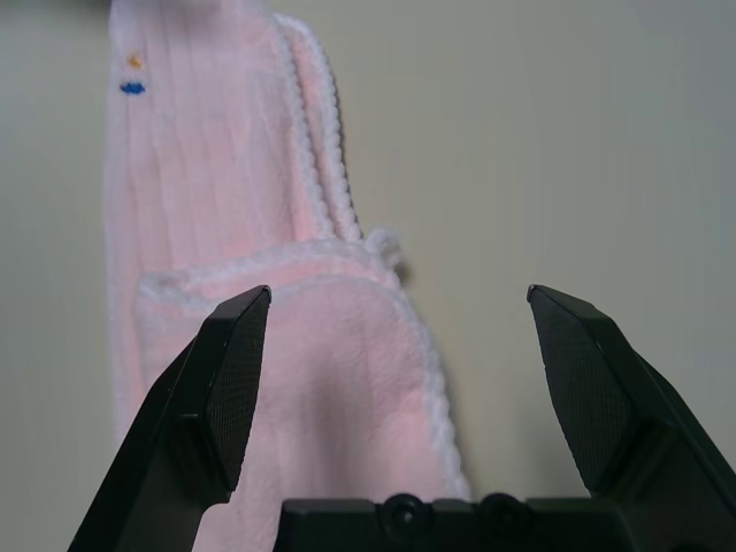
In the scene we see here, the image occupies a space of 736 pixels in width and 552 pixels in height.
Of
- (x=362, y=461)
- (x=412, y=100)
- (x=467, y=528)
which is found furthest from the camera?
(x=412, y=100)

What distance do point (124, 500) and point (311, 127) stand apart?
23.5 centimetres

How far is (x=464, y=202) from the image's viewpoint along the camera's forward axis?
0.817ft

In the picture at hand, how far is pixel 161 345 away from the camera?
210 mm

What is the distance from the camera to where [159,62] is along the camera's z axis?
0.28 metres

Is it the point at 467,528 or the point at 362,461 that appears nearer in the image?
the point at 467,528

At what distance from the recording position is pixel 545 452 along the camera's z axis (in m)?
0.20

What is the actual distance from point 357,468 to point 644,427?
13.4cm

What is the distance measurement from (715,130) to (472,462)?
237mm

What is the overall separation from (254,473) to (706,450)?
6.31 inches

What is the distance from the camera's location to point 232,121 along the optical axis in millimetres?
262

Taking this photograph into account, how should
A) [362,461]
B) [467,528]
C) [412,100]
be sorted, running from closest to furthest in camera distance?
[467,528] < [362,461] < [412,100]

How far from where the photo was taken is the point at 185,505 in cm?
8.0

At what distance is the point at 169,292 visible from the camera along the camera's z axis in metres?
0.21

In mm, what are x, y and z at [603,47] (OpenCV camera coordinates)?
(153, -145, 283)

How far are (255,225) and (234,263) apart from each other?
25 mm

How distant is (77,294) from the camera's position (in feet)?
0.76

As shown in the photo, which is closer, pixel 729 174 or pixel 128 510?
pixel 128 510

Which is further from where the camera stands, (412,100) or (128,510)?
(412,100)

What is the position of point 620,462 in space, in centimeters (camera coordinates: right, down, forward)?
(4.7, 3.4, 8.1)

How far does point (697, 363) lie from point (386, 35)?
260 mm

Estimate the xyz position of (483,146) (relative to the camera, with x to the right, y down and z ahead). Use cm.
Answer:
(7.1, -7.5, 26.3)

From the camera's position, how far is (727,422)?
202mm
